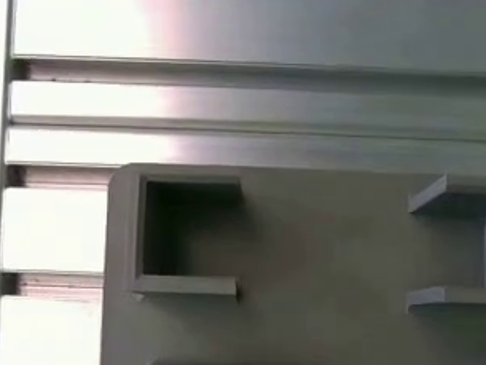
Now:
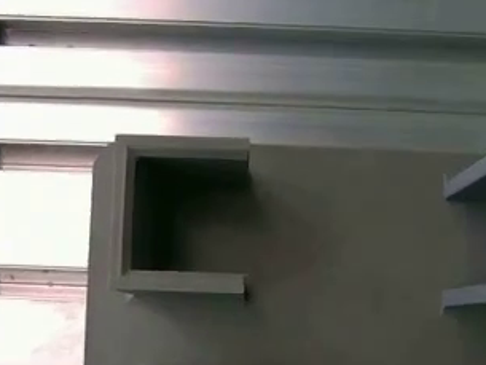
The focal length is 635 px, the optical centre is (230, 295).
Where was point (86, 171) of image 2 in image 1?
[102, 189]
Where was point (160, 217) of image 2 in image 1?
[165, 229]
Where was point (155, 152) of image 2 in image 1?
[162, 177]
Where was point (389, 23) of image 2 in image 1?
[362, 61]
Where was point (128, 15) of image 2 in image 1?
[137, 54]
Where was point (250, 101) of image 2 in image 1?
[243, 129]
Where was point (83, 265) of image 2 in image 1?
[100, 270]
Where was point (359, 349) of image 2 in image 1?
[335, 342]
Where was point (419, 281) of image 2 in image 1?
[387, 284]
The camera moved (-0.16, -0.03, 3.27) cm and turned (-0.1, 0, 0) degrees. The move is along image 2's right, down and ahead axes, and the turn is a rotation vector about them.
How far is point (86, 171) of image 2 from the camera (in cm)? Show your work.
In image 1: (102, 189)
Lens distortion: small
Without the rotation = (102, 189) rotated by (0.1, 0, 0) degrees = (102, 188)
Shift in y = 188 - 171 = 17 px
Pixels from centre = 188 - 295 = -107 px
Depth = (focal length * move down - pixels from centre * move ahead) / shift = (635 * (-0.03) - (-107) * 3.27) / 17 = (-19.05 - (-349.89)) / 17 = 330.84 / 17 = 19.5 cm
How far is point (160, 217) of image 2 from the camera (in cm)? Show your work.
In image 1: (165, 229)
Lens distortion: small
Without the rotation = (165, 229) rotated by (0.1, 0, 0) degrees = (165, 228)
Shift in y = 228 - 217 = 11 px
Pixels from centre = 228 - 295 = -67 px
Depth = (focal length * move down - pixels from centre * move ahead) / shift = (635 * (-0.03) - (-67) * 3.27) / 11 = (-19.05 - (-219.09)) / 11 = 200.04 / 11 = 18.2 cm
